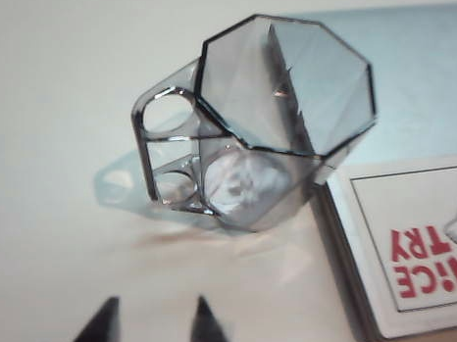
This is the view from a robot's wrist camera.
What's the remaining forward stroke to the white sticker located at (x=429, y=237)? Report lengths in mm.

The white sticker located at (x=429, y=237): 126 millimetres.

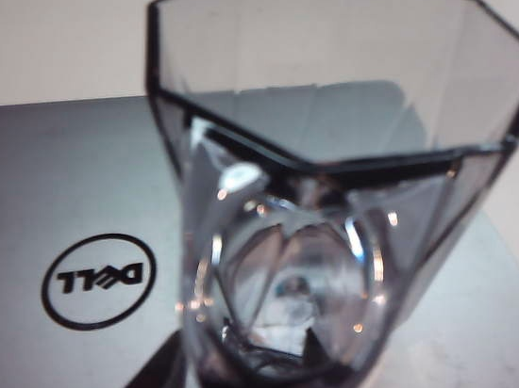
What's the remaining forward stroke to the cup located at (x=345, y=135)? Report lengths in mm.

The cup located at (x=345, y=135): 140 millimetres.

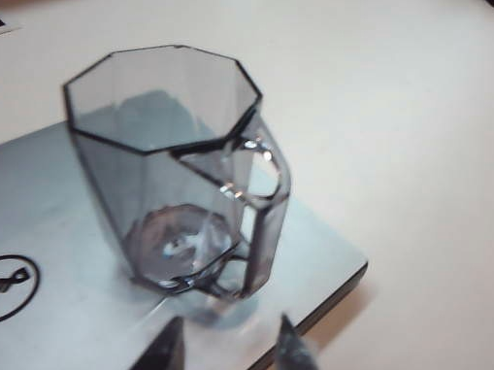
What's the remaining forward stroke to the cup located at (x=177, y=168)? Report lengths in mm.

The cup located at (x=177, y=168): 74 millimetres.

